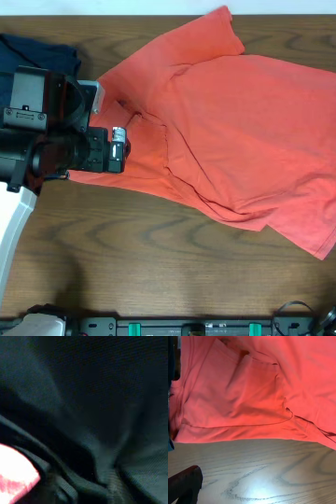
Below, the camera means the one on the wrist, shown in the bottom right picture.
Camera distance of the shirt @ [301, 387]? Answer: Roughly 36 cm
